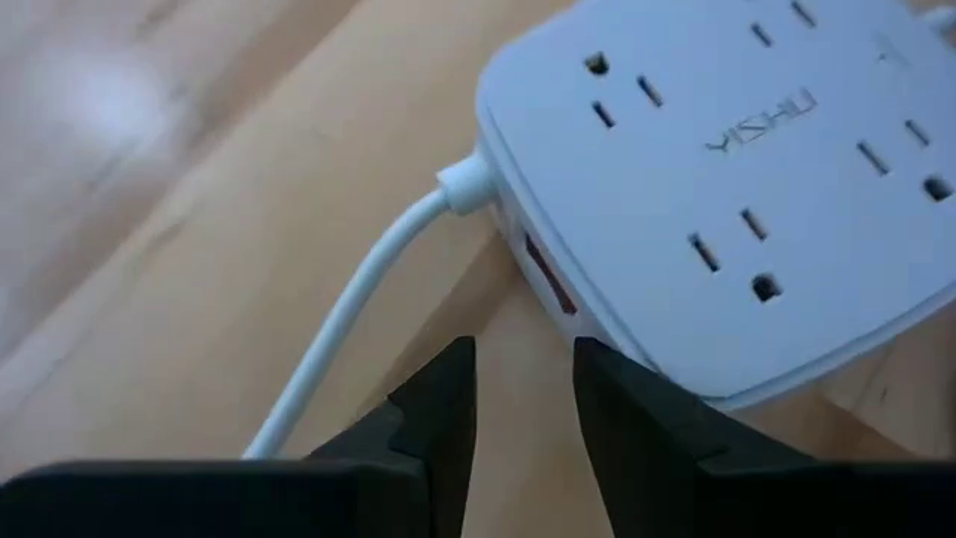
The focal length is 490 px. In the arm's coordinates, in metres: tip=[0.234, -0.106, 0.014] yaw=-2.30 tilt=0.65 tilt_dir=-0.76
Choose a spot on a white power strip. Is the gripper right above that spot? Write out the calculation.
White power strip: at (719, 141)
Spot straight below the gripper: (518, 369)
Gap right in the image ≈ 0.041 m
Gap up in the image ≈ 0.043 m
Image right, in the arm's axes = (cos(yaw), sin(yaw)) = (cos(-2.30), sin(-2.30)) = (-0.666, -0.746)
Image up, in the arm's axes = (-sin(yaw), cos(yaw)) = (0.746, -0.666)
Move = gap right · image right + gap up · image up = 0.041 · (-0.666, -0.746) + 0.043 · (0.746, -0.666) = (0.005, -0.059) m
New position = tip + move = (0.234, -0.106) + (0.005, -0.059) = (0.239, -0.165) m
Length of the move = √(0.005² + (-0.059)²) = 0.059 m
Lined up (within 0.02 m)? 0.059 ≥ 0.02, so no
